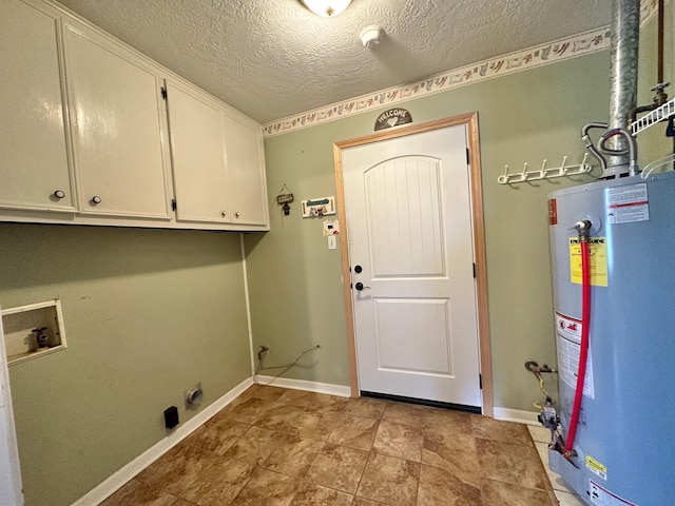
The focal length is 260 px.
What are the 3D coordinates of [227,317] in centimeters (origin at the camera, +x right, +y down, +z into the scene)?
(-95, 56, 223)

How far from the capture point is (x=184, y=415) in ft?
5.95

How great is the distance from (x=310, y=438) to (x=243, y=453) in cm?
42

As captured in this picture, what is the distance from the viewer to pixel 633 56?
3.70 ft

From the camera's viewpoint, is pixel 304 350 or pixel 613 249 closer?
pixel 613 249

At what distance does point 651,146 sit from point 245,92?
2.35 metres

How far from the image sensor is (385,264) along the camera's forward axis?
2010 millimetres

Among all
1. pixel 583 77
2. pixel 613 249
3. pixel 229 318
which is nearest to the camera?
pixel 613 249

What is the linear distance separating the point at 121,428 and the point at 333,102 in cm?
255

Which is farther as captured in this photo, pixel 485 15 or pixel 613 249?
pixel 485 15

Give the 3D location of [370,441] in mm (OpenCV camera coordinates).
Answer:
(210, 1189, 1645)

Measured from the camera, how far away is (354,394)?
2.14 m

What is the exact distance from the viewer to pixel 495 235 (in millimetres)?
1732

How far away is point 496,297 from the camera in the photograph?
175cm

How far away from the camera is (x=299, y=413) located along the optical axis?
1972mm

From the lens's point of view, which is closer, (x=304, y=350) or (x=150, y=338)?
(x=150, y=338)

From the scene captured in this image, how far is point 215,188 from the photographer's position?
183cm

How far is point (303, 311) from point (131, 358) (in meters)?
1.20

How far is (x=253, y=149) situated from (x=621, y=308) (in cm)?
242

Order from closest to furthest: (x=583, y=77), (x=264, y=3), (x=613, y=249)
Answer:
1. (x=613, y=249)
2. (x=264, y=3)
3. (x=583, y=77)

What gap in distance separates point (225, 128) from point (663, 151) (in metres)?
2.50

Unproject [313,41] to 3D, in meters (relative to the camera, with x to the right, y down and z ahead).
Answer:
(-0.13, -1.14, 1.40)

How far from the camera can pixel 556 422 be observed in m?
1.30
